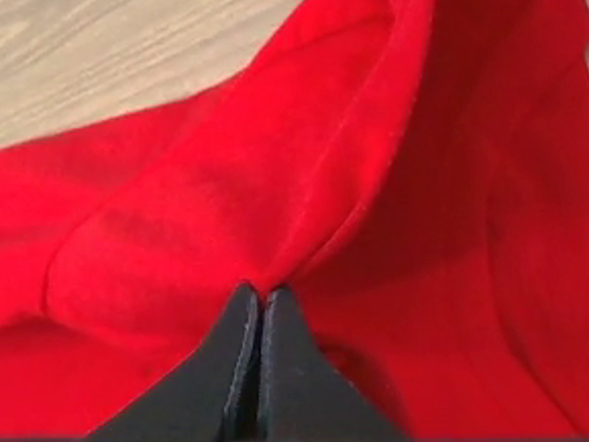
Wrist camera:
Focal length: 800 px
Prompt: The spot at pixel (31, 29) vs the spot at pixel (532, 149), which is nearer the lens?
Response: The spot at pixel (532, 149)

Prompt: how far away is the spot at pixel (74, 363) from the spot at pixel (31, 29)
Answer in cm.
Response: 16.6 cm

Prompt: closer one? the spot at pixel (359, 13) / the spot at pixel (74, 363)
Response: The spot at pixel (359, 13)

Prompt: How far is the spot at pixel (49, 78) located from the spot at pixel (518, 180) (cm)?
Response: 23.5 cm

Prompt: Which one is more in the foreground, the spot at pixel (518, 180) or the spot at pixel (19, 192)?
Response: The spot at pixel (518, 180)

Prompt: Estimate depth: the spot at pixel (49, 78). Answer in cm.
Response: 39.2 cm

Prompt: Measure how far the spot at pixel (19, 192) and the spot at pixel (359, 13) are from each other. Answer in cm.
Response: 18.4 cm

